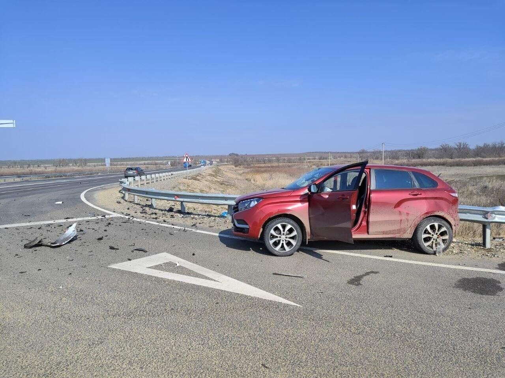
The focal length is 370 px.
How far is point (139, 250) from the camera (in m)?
7.246
